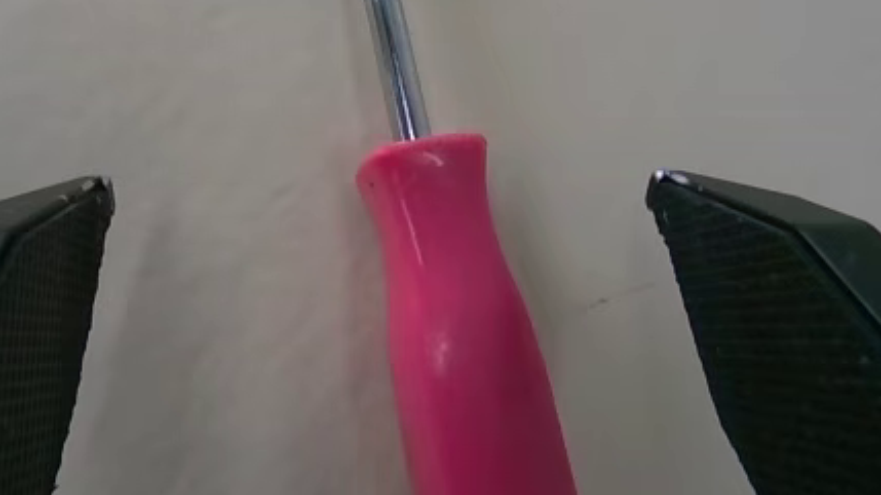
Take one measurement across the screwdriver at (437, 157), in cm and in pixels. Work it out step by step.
Physical span ≈ 2.1 cm
Endpoints: (356, 176), (484, 147)
Span in pixels = √((484 − 356)² + (176 − 147)²) = 131 px
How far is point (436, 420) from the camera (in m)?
0.109
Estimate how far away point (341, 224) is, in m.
0.130
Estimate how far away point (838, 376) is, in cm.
6.7
